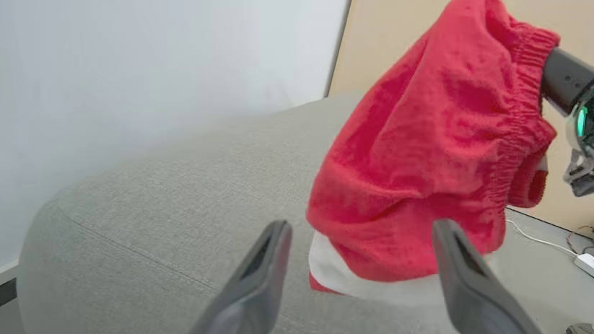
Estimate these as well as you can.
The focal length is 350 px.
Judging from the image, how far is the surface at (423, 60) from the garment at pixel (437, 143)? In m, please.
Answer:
~0.043 metres
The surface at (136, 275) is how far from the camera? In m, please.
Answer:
~0.349 metres
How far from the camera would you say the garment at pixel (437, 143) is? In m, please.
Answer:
~0.151 metres
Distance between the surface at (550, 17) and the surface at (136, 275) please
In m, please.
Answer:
~1.551 metres
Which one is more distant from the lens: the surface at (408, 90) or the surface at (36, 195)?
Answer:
the surface at (36, 195)
